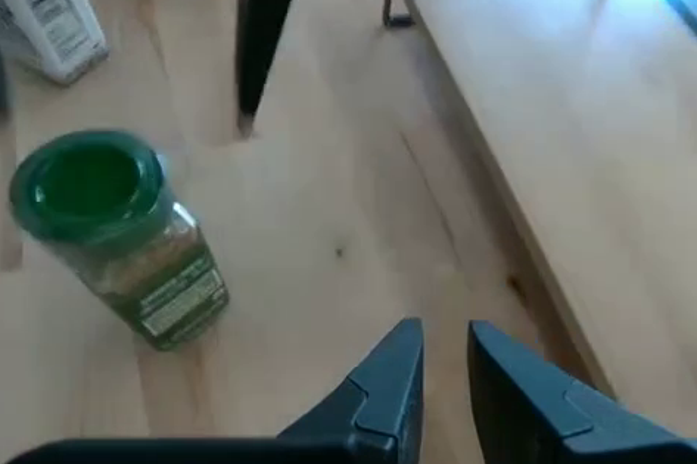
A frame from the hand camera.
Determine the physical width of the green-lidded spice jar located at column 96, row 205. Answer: 4.2cm
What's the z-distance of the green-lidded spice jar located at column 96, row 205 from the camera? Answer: 15.7cm
